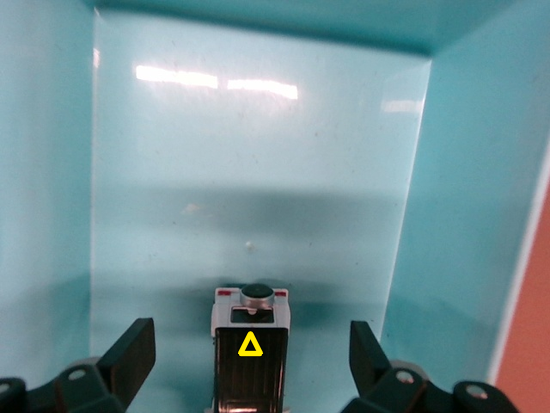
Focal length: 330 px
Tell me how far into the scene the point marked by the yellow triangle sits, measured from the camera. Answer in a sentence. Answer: The point marked by the yellow triangle lies at roughly 19 cm from the camera.
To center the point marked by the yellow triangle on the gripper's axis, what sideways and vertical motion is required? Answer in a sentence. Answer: In the plane perpendicular to the gripper's axis, the tool must move to align with the point marked by the yellow triangle by 0 cm to the left and 2 cm down.
